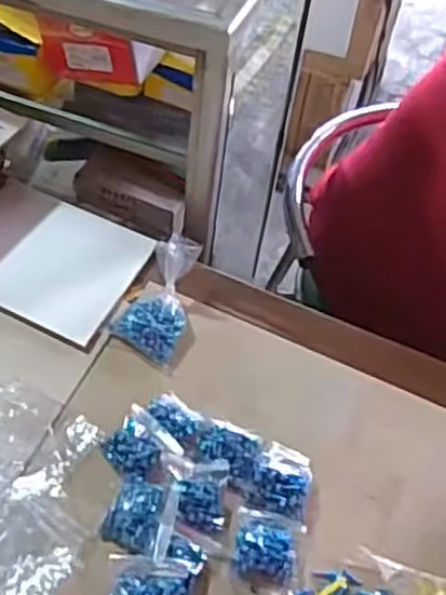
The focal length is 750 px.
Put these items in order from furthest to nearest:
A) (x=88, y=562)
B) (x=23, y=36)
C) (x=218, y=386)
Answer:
(x=23, y=36)
(x=218, y=386)
(x=88, y=562)

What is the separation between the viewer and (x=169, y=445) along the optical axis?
0.844m

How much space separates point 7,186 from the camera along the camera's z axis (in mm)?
1078

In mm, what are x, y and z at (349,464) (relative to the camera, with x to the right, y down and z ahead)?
(135, 178, 859)

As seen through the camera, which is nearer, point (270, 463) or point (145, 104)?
point (270, 463)

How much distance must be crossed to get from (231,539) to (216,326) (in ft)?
0.840

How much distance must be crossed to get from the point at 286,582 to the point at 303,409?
190 mm

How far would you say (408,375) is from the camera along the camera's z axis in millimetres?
999

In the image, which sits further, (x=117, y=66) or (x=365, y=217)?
(x=365, y=217)

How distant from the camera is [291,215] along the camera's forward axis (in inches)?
46.13

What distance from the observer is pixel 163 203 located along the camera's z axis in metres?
1.191

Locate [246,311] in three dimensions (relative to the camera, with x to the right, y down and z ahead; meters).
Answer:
(0.030, 0.017, 1.005)

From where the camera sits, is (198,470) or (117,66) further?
(117,66)

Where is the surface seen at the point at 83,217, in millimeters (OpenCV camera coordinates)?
(-194, -111, 1029)

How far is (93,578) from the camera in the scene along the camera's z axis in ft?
2.518

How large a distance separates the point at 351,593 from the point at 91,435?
307 mm

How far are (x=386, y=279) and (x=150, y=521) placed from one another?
584mm

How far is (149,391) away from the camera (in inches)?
35.58

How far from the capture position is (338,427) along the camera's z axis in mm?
881

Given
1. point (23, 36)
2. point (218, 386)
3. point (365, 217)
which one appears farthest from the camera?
point (365, 217)

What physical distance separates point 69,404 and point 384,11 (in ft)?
4.640

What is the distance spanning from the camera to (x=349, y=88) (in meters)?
2.027

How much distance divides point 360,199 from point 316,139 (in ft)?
0.390
